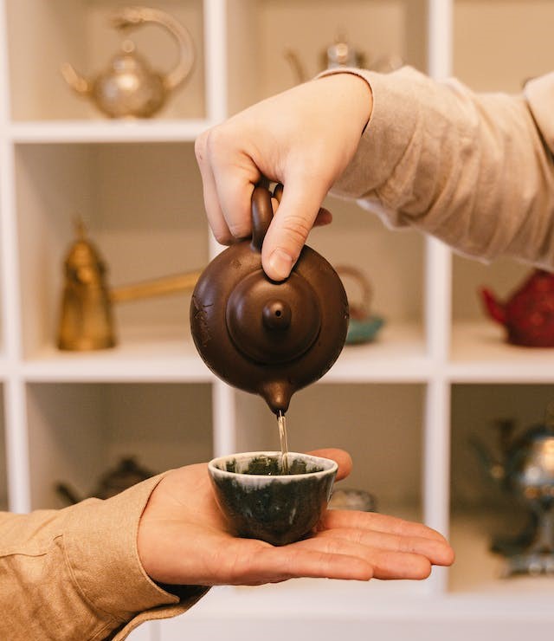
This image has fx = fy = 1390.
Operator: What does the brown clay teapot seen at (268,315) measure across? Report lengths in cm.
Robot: approx. 10.0cm
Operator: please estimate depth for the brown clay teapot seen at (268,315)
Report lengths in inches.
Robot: approx. 33.5in
